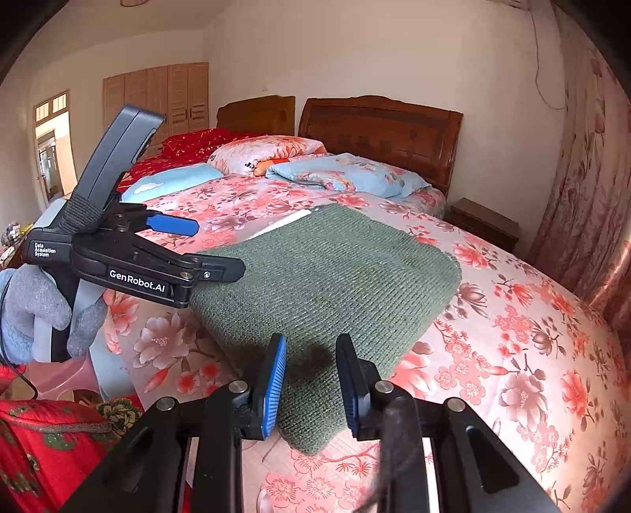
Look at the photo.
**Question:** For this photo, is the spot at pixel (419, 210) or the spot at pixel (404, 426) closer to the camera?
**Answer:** The spot at pixel (404, 426).

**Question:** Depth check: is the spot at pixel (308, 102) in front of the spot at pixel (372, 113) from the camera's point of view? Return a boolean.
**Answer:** False

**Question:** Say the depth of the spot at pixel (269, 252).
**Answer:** 22.7 cm.

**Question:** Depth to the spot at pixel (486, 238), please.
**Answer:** 114.6 cm.

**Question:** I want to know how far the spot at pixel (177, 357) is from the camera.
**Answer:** 20.3 cm.

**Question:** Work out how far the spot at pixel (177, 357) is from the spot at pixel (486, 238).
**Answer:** 153.7 cm.

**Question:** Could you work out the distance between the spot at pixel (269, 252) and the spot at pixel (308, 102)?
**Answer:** 243.5 cm.

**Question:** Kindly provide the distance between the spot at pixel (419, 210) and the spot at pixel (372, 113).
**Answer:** 105.9 cm.

